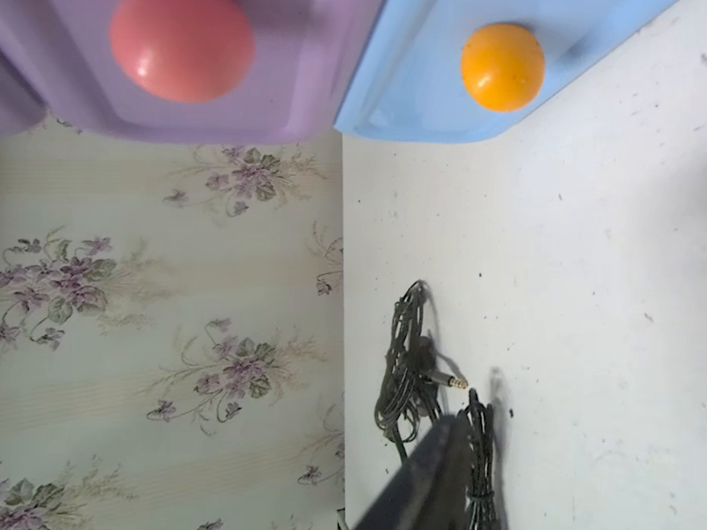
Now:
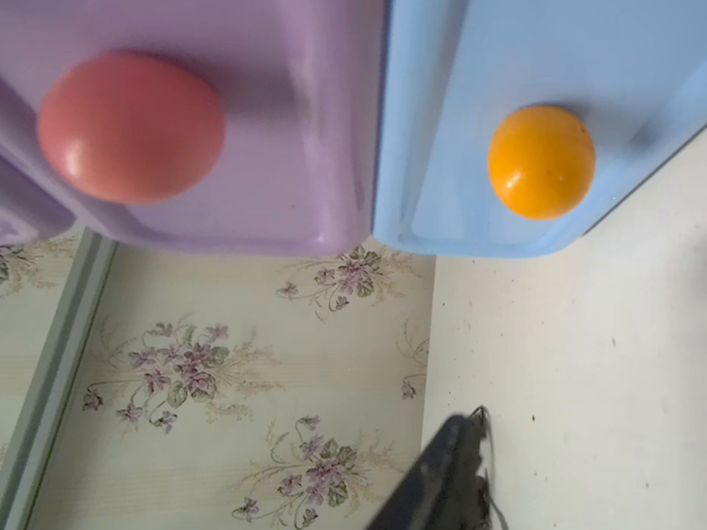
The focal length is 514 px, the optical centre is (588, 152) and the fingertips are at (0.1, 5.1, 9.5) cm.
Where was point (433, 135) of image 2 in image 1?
[410, 44]
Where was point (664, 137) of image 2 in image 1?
[593, 50]
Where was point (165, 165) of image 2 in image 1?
[216, 69]
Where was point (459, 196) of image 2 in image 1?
[420, 94]
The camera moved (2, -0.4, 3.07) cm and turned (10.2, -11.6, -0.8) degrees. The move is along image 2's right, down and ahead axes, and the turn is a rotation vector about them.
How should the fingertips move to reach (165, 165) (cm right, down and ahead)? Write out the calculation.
Match in image 1: (216, 69)
Lens distortion: small
With the camera's turn undone = (216, 69) rotated by (-10.2, 11.6, 0.8) degrees = (360, 162)
Parallax in x = 360 − 165 = 195 px
Pixels from centre = 360 − 588 = -228 px
Depth = (focal length × move right − pixels from centre × move ahead) / parallax = (514 × 2 − (-228) × 3.07) / 195 = (1028 − (-699.96)) / 195 = 1727.96 / 195 = 8.9 cm
Right of the camera = (x − centre x) × depth / focal length = (165 − 588) × 8.9 / 514 = -7.3 cm
Down from the camera = (y − centre y) × depth / focal length = (165 − 152) × 8.9 / 514 = 0.2 cm
Offset = (right, down, depth) − fingertips = (-7.3, 0.2, 8.9) − (0.1, 5.1, 9.5) = (-7.4, -4.9, -0.6) cm
Between the fingers? no
